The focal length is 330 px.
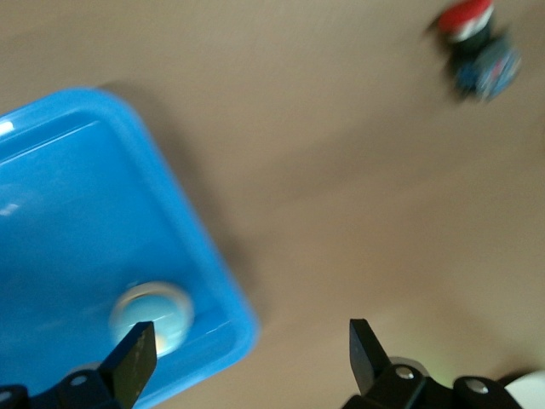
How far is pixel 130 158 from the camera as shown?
247 mm

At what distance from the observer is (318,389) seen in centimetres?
39.7

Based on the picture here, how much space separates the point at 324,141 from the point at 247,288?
156 millimetres

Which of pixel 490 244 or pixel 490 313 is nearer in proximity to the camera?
pixel 490 244

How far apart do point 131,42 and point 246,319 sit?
0.233 meters

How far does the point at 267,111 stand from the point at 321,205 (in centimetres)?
10.0

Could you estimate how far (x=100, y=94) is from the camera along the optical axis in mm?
199

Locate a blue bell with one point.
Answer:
(152, 317)

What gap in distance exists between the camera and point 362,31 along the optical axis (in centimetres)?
26.1

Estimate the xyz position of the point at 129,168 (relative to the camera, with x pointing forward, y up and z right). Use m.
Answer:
(0.249, 0.029, -0.110)

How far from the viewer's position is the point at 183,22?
9.03 inches

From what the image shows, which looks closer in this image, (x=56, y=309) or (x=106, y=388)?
(x=106, y=388)

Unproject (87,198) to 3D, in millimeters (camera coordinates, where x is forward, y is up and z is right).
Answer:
(249, 6, -143)

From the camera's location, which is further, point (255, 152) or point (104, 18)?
point (255, 152)

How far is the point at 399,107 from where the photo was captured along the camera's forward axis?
29.2 centimetres

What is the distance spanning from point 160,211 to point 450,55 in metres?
0.281

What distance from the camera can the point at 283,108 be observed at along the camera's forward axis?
0.876 feet

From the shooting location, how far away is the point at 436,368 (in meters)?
0.439
